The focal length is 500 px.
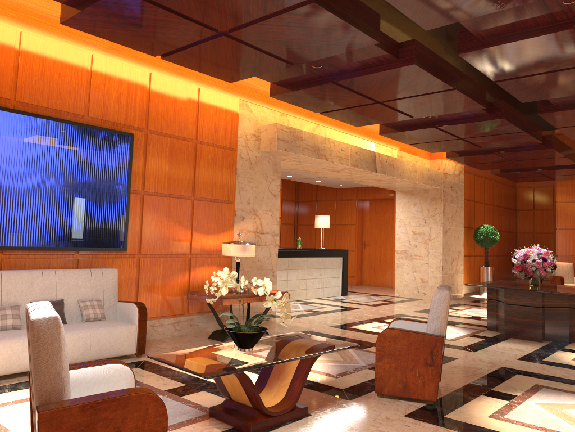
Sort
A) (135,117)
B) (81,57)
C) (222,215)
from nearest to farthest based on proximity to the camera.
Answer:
(81,57), (135,117), (222,215)

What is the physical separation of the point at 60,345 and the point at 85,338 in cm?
294

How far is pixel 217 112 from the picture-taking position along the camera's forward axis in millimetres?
7305

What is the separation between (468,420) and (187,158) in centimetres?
469

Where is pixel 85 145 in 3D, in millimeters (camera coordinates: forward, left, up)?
(5717, 2326, 581)

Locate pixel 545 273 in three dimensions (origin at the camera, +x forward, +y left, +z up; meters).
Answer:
(7.58, -3.93, -1.17)

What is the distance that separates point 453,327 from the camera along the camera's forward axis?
8.20 meters

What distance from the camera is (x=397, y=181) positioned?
11353 mm

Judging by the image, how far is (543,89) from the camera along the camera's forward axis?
611 centimetres

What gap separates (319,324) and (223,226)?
7.43ft

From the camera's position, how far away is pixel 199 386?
14.6 ft

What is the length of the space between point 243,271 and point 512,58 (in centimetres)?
469

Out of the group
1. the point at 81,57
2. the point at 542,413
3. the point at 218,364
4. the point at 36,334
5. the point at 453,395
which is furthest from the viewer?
the point at 81,57

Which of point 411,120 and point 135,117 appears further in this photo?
point 411,120

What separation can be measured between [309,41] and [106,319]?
3.70 metres

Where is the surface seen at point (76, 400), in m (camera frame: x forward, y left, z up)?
(2.23, 0.95, -0.92)

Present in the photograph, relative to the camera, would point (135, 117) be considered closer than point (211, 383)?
No

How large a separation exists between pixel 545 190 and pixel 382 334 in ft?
50.0

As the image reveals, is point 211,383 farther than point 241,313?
No

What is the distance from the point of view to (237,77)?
6.08 meters

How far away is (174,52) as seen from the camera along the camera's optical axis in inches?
210

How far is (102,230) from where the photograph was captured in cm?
585

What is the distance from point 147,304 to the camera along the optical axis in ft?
20.8
